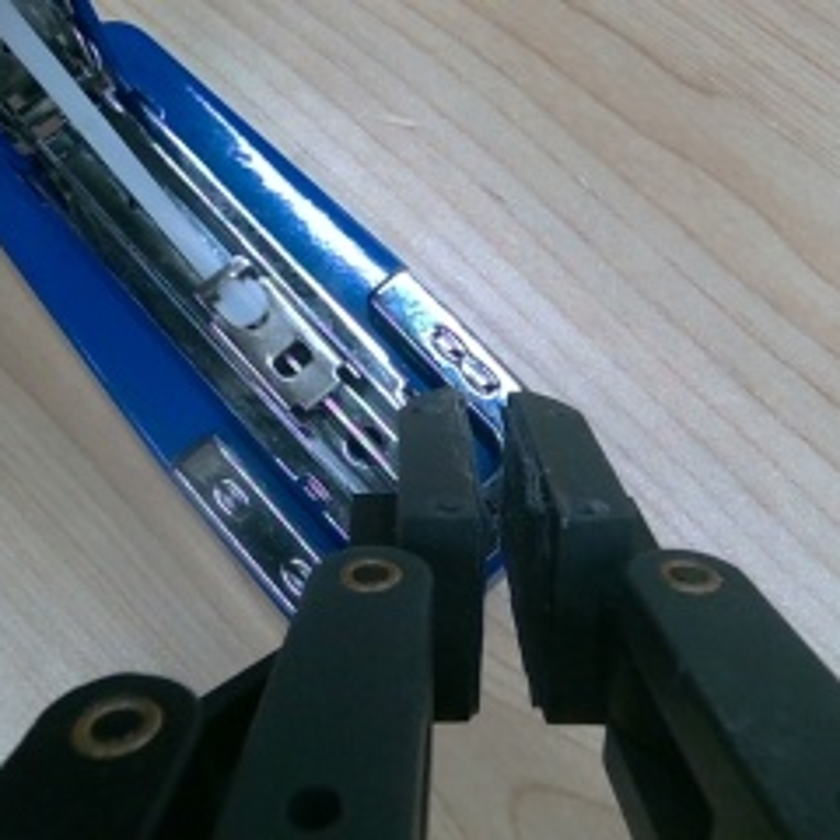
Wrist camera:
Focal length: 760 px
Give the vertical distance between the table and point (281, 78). 0.0 cm
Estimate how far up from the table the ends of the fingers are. 2.8 cm
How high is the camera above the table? 13.9 cm
